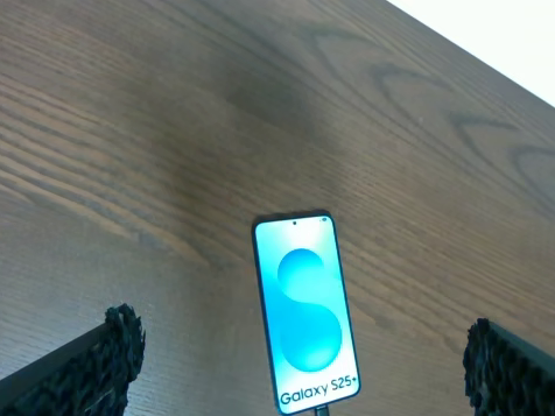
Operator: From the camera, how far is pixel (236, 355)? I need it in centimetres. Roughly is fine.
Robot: Pixel (236, 355) sits about 30 cm away.
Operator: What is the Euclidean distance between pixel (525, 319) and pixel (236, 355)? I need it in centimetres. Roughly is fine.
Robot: Roughly 32 cm in a straight line.
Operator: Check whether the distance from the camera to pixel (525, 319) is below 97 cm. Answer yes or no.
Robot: Yes.
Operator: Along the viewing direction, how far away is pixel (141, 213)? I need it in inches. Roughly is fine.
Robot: Roughly 12 in from the viewpoint.
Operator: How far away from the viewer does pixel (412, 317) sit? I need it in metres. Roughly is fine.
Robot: About 0.36 m from the camera.
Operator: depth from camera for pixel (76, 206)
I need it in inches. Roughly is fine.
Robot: Its depth is about 11 in.
